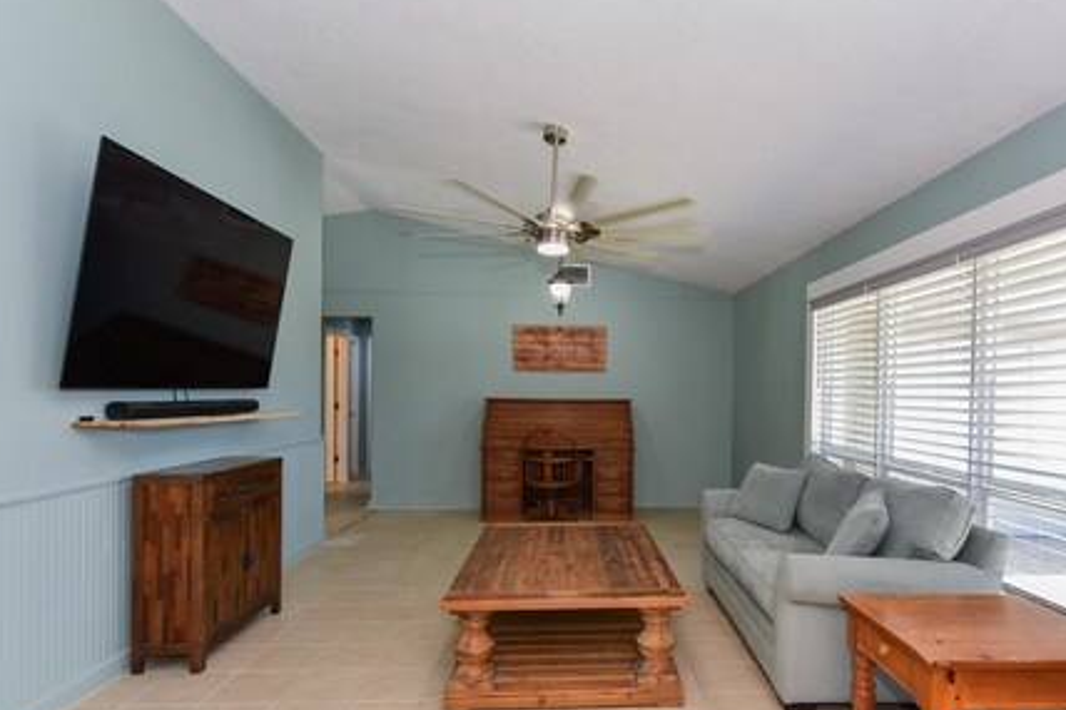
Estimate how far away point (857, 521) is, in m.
2.764
